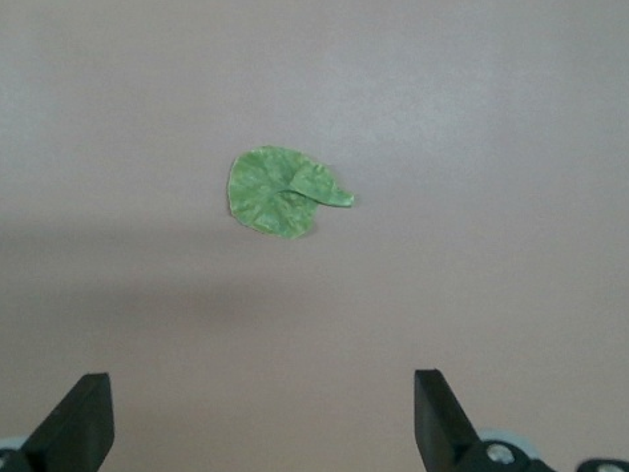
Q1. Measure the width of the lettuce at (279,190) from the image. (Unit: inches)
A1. 5.5 inches

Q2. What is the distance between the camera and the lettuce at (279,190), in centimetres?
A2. 61.0 centimetres

